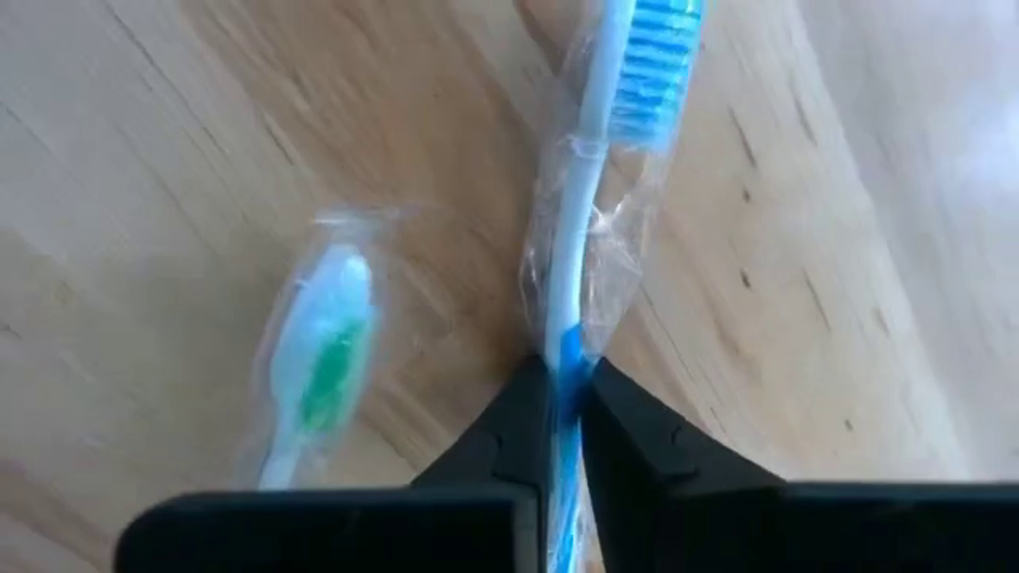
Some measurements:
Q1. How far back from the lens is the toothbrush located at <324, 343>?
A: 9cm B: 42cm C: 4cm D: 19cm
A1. A

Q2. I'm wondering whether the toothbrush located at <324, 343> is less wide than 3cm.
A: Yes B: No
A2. A

